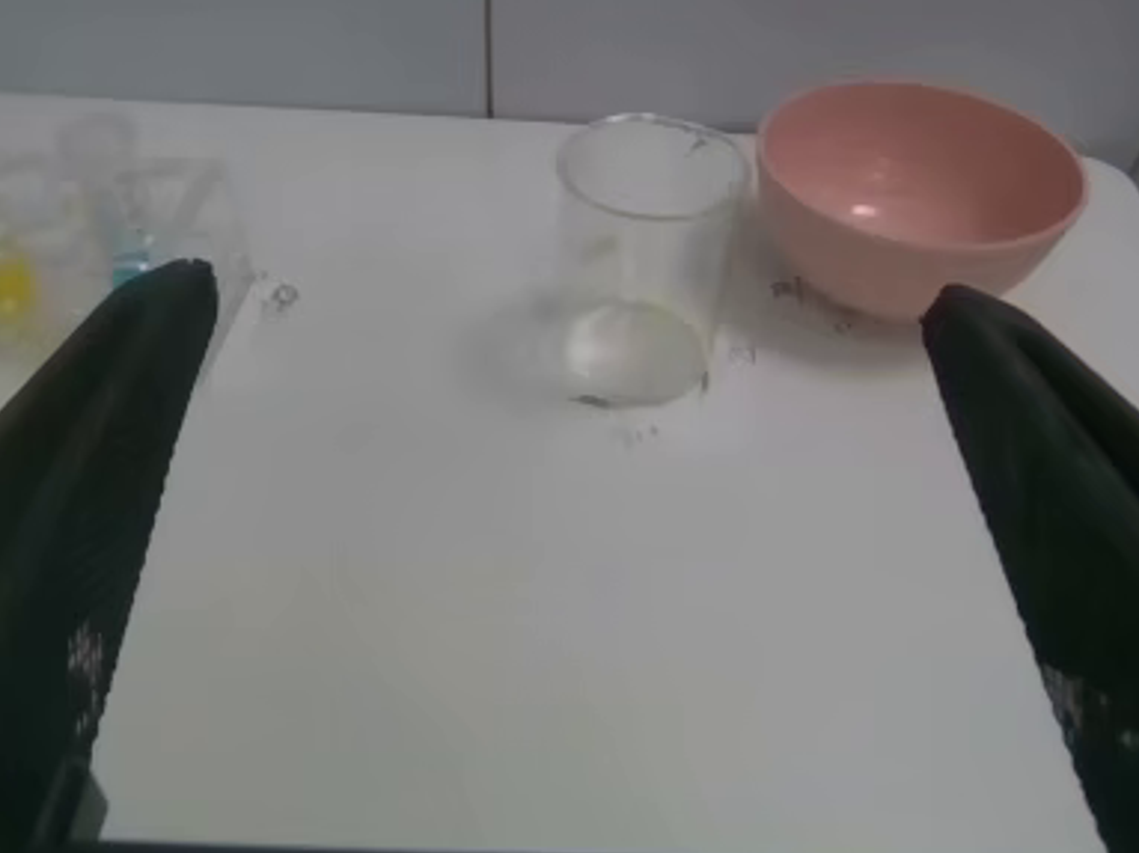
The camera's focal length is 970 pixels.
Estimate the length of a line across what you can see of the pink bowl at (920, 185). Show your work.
Physical size ≈ 14.2 cm
Opposite edges: (759, 202), (1083, 202)
Apparent size = 1083 − 759 = 324 px
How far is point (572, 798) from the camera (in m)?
0.311
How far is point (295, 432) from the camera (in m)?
0.431
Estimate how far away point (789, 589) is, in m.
0.366
